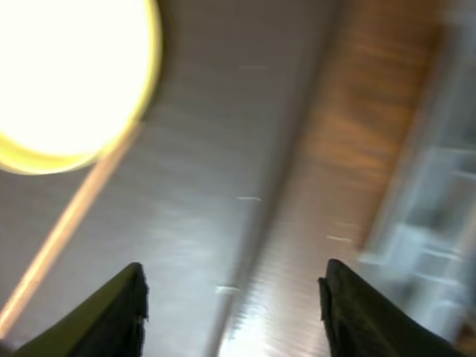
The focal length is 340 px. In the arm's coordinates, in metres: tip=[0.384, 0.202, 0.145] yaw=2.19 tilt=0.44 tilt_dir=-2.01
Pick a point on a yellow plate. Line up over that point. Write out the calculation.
Yellow plate: at (42, 73)
Spot straight below the gripper: (277, 206)
Gap right in the picture ≈ -0.190 m
Gap up in the picture ≈ 0.101 m
Picture right, in the arm's axes = (cos(yaw), sin(yaw)) = (cos(2.19), sin(2.19)) = (-0.580, 0.814)
Picture up, in the arm's axes = (-sin(yaw), cos(yaw)) = (-0.814, -0.580)
Move = gap right × picture right + gap up × picture up = -0.190 × (-0.580, 0.814) + 0.101 × (-0.814, -0.580) = (0.028, -0.213) m
Goal = tip + move = (0.384, 0.202) + (0.028, -0.213) = (0.412, -0.011) m
Distance to move = √(0.028² + (-0.213)²) = 0.215 m
Lined up before moving (within 0.02 m)? 0.215 ≥ 0.02, so no
